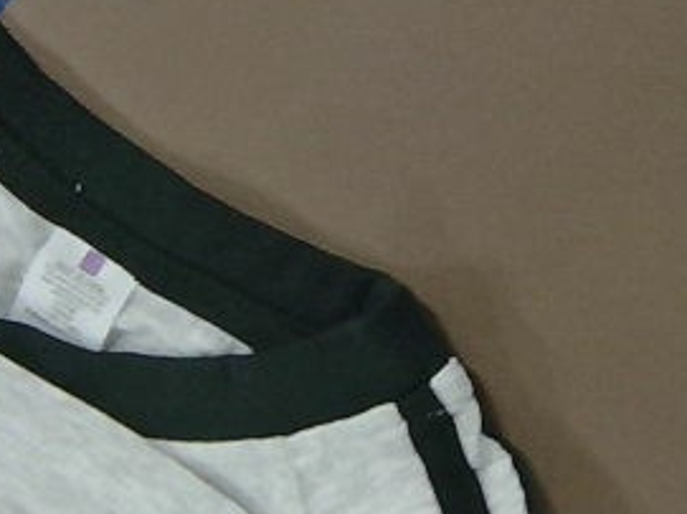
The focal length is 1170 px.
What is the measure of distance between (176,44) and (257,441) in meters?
0.10

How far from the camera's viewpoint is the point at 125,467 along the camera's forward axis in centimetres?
29.9

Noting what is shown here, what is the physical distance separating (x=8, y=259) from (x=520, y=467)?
13.7cm

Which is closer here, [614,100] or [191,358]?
[614,100]

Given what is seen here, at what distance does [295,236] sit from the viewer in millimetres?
281

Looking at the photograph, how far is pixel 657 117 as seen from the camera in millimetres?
252

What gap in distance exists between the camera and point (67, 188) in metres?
0.29

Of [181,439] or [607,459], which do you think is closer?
[607,459]

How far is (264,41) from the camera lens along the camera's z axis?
27.5 cm

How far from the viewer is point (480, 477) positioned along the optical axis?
0.28m

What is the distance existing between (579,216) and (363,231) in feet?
0.17

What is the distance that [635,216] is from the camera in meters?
0.26

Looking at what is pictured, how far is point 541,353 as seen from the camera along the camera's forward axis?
269 millimetres

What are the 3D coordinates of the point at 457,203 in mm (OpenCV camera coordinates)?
(26, -12, 268)

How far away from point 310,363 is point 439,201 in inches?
1.93

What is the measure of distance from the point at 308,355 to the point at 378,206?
0.04 m

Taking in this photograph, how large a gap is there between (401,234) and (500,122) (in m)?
0.04

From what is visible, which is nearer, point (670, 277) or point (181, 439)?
point (670, 277)

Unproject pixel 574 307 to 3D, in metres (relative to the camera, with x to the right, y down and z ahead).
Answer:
(0.052, 0.011, 0.265)

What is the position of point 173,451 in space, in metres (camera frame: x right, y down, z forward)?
(-0.041, 0.047, 0.295)

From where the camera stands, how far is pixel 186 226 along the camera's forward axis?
287 mm
